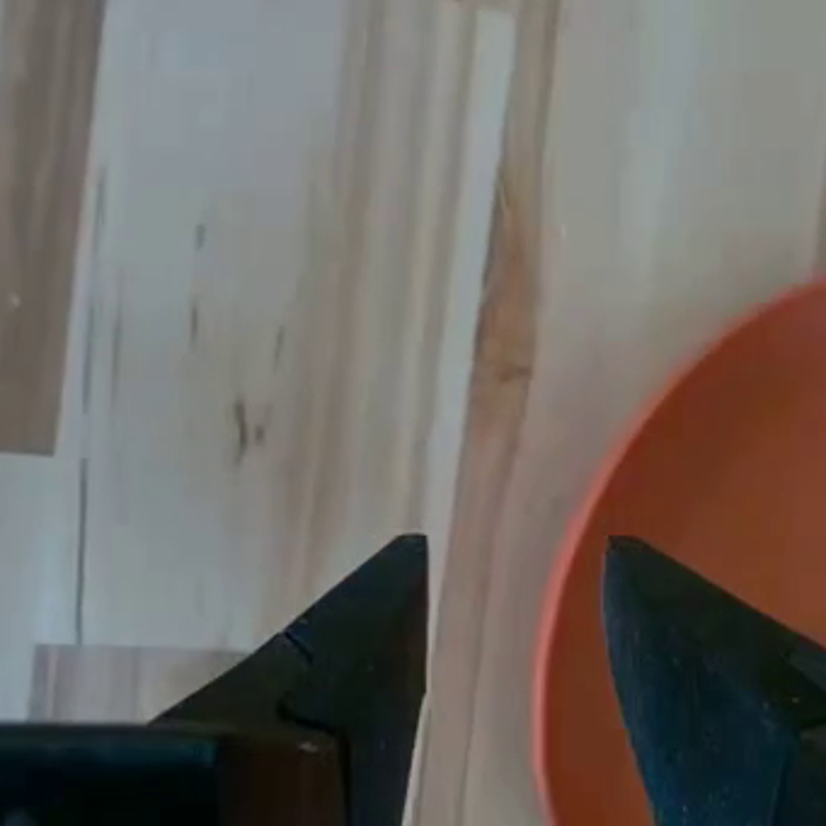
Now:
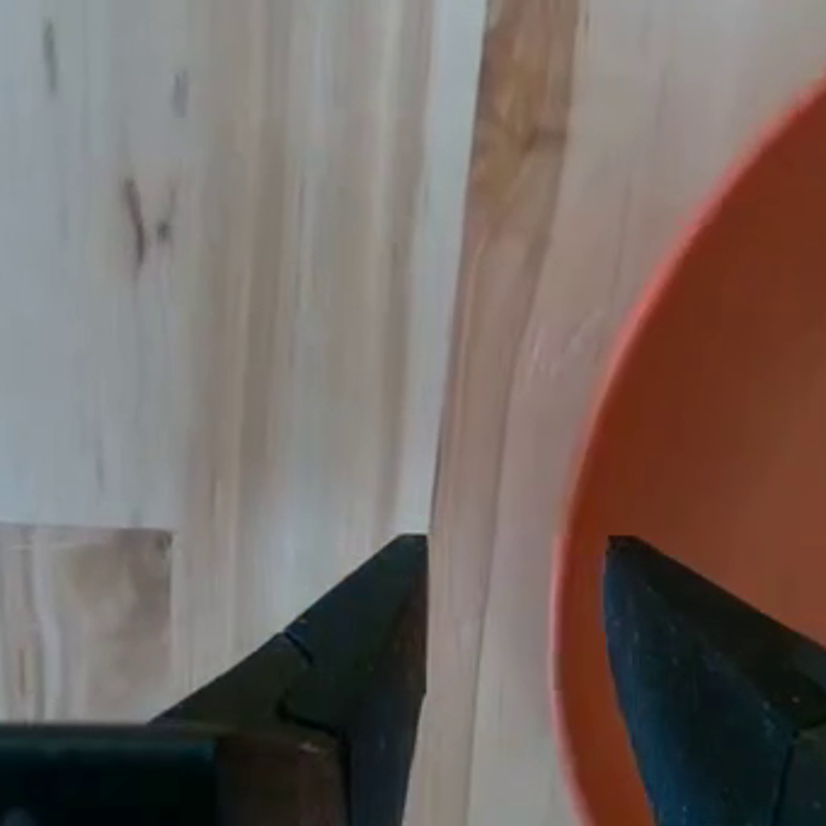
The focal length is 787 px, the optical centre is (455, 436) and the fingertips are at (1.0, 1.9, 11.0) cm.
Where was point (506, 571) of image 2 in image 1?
[489, 675]
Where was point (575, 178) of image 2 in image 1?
[536, 400]
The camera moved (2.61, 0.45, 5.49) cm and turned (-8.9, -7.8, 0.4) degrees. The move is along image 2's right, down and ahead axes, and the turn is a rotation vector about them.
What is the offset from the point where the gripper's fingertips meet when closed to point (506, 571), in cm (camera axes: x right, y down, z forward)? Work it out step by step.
Match in image 1: (489, 675)
Lens distortion: small
Corrected for the turn = (489, 675) rotated by (8.9, 7.8, -0.4) degrees = (596, 548)
Parallax in x = 596 - 506 = 90 px
Pixels from centre = 596 - 455 = 141 px
Depth = (focal length × move right - pixels from centre × move ahead) / parallax = (787 × 2.61 - 141 × 5.49) / 90 = (2054.07 - 774.09) / 90 = 1279.98 / 90 = 14.2 cm
Right of the camera = (x - centre x) × depth / focal length = (506 - 455) × 14.2 / 787 = 0.9 cm
Down from the camera = (y - centre y) × depth / focal length = (571 - 436) × 14.2 / 787 = 2.4 cm
Offset = (right, down, depth) - fingertips = (0.9, 2.4, 14.2) - (1.0, 1.9, 11.0) = (-0.1, 0.5, 3.2) cm
Would the fingertips close on that exact spot? no
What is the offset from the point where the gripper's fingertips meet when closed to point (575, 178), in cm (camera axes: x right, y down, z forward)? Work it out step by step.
Match in image 1: (536, 400)
Lens distortion: small
Corrected for the turn = (536, 400) rotated by (8.9, 7.8, -0.4) degrees = (649, 272)
Parallax in y = 272 - 178 = 94 px
Pixels from centre = 272 - 436 = -164 px
Depth = (focal length × move down - pixels from centre × move ahead) / parallax = (787 × 0.45 - (-164) × 5.49) / 94 = (354.15 - (-900.36)) / 94 = 1254.51 / 94 = 13.3 cm
Right of the camera = (x - centre x) × depth / focal length = (575 - 455) × 13.3 / 787 = 2.0 cm
Down from the camera = (y - centre y) × depth / focal length = (178 - 436) × 13.3 / 787 = -4.4 cm
Offset = (right, down, depth) - fingertips = (2.0, -4.4, 13.3) - (1.0, 1.9, 11.0) = (1.0, -6.3, 2.3) cm
Would the fingertips close on that exact spot? no
